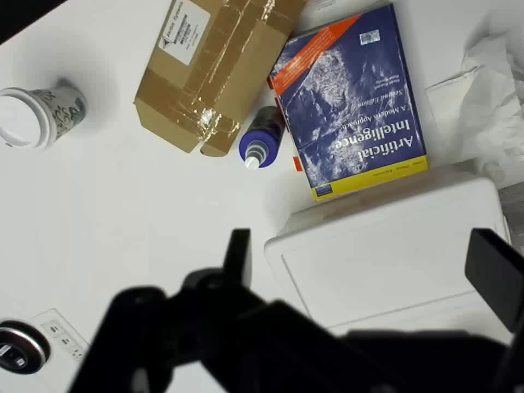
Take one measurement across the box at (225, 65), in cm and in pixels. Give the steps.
True size ≈ 16.0 cm
Endpoints: (160, 31), (262, 84)
Apparent size = √((262 - 160)² + (84 - 31)²) = 115 px
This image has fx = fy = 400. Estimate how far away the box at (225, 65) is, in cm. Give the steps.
Distance = focal length · true size / apparent size = 400 · 16.0 / 115 = 55.7 cm
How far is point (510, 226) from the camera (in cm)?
56.4
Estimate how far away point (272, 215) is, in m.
0.71
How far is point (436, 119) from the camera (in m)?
0.61
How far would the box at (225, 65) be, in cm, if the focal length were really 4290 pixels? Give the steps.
Distance = focal length · true size / apparent size = 4290 · 16.0 / 115 = 596.9 cm
